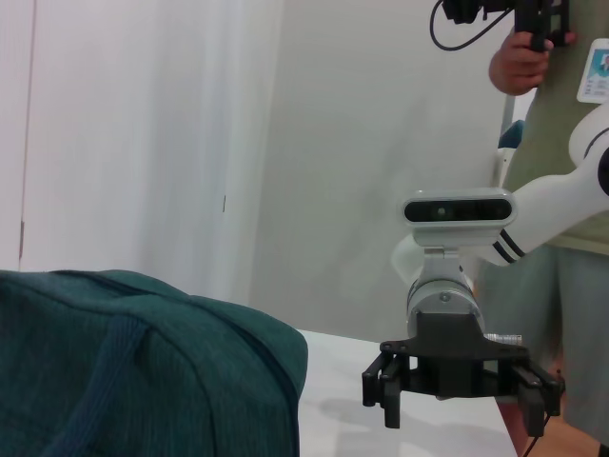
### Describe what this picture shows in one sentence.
A white robot arm with a black gripper and a camera mounted on it hangs over a white table, with a dark teal fabric item on the left and a person partly visible behind the arm.

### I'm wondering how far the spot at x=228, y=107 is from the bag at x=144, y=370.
114.6 centimetres

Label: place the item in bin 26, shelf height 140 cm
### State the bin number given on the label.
Bin 26

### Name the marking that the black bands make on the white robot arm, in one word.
Stripes

